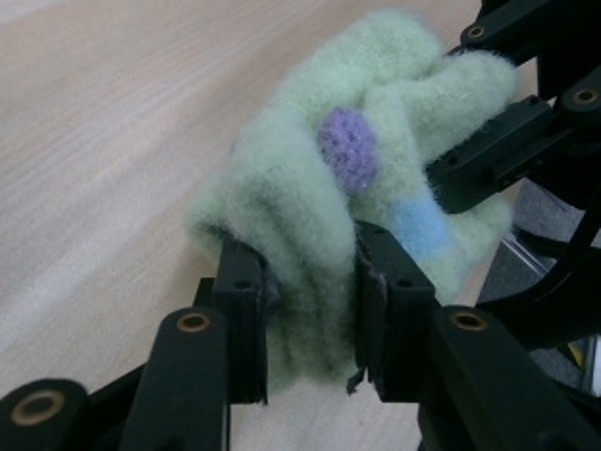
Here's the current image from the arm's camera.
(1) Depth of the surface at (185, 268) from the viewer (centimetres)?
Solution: About 12.4 centimetres.
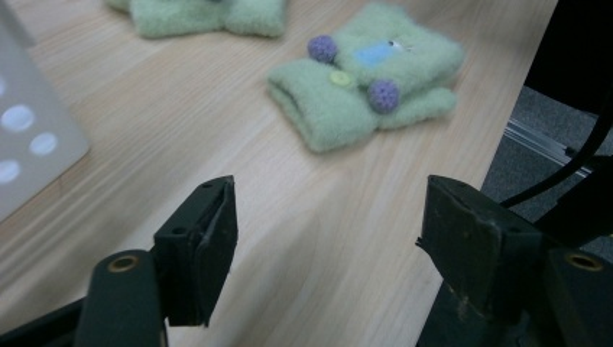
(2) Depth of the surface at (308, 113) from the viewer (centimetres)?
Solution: About 15.3 centimetres.
